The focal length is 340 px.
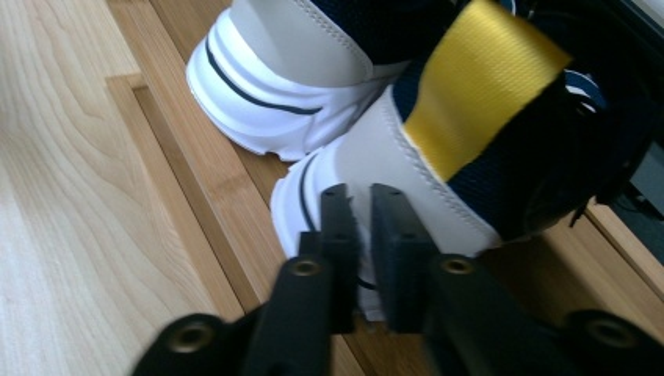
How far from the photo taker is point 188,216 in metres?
0.33

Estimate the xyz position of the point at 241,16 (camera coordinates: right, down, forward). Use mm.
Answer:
(-37, -70, 139)

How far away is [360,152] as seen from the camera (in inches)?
5.25

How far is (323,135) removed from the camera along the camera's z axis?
15.8 centimetres

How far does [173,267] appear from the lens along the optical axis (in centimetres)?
30.3

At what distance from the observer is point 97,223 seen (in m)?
0.30

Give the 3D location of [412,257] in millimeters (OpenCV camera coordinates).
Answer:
(18, 15, 75)

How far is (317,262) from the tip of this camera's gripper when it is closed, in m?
0.04

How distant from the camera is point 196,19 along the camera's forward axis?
198 millimetres

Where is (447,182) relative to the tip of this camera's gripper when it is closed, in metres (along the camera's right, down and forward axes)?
(0.031, -0.008, 0.005)

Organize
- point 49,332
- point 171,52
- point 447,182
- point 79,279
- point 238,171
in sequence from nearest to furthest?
point 447,182 → point 238,171 → point 171,52 → point 49,332 → point 79,279

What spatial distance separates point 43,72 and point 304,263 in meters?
0.43

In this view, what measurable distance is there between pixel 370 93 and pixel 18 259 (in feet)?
1.01

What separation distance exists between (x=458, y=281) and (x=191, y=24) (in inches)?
7.92

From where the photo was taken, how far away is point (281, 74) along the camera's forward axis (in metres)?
0.14

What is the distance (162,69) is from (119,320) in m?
0.21

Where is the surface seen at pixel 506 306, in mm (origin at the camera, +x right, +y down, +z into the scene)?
(30, 20, 58)

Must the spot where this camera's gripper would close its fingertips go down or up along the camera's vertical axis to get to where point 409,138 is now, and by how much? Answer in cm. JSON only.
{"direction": "up", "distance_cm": 2.4}

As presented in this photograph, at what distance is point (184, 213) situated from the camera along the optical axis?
325 mm

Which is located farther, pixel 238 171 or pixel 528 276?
pixel 528 276

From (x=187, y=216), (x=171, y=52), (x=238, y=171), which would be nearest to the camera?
(x=238, y=171)

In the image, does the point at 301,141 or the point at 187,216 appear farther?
the point at 187,216

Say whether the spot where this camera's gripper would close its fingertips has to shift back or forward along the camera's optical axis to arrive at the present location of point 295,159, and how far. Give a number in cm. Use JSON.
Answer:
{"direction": "forward", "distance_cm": 4.9}

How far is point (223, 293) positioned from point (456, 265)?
10.69 inches

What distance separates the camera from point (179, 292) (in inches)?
11.62

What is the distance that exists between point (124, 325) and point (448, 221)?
0.28m

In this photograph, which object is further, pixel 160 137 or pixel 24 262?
pixel 160 137
